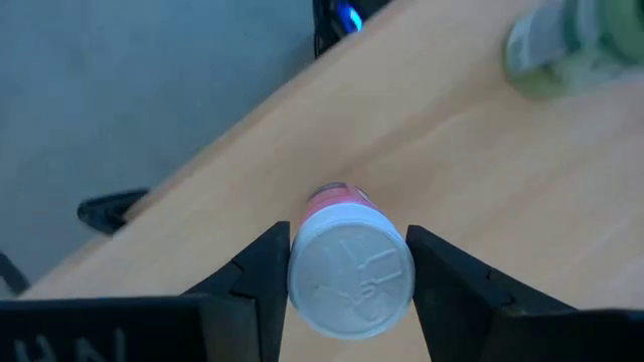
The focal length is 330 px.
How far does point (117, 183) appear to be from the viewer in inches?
40.90

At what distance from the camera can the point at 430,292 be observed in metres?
0.082

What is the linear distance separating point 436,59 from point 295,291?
145 millimetres

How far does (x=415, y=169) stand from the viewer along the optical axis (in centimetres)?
18.0

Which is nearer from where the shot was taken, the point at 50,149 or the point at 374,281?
the point at 374,281

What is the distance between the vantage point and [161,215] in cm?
18.1

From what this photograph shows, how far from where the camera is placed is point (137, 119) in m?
1.027

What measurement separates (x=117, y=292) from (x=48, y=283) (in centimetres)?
4.2

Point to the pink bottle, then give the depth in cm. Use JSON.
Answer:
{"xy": [346, 266], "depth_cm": 9.2}

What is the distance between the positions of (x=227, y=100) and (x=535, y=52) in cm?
99.5

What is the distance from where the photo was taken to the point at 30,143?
102.2 centimetres

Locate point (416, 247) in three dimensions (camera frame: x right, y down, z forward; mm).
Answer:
(25, 18, 90)

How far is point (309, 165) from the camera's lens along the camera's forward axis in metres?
0.179

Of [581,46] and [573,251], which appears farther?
[573,251]

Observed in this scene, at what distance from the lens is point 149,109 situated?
1.027 m

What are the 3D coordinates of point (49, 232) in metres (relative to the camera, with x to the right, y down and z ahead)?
(-0.893, 0.158, 1.046)

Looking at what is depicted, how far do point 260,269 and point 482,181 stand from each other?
151 millimetres

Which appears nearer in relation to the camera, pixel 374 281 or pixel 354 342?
pixel 374 281
